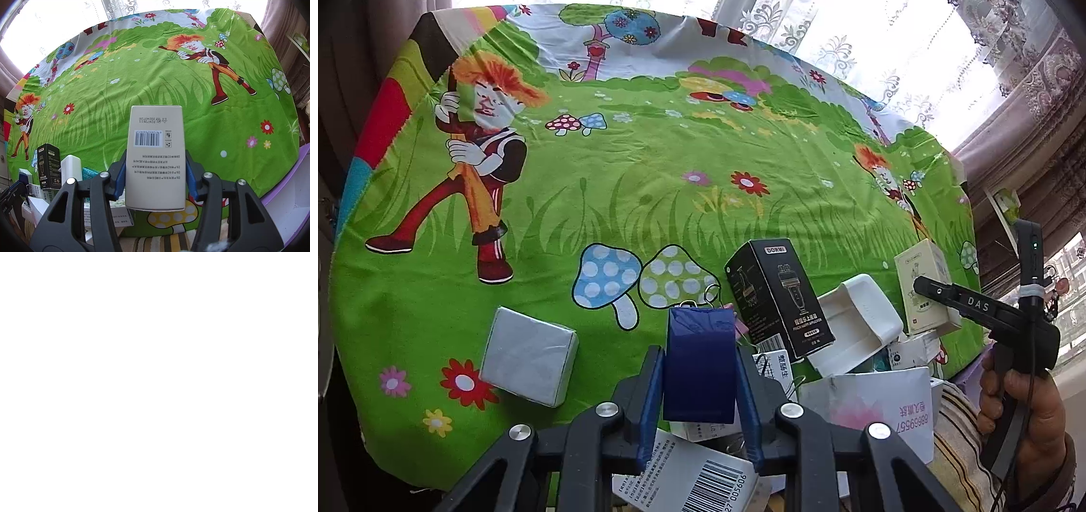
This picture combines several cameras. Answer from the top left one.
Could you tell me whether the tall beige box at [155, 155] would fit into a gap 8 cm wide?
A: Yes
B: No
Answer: A
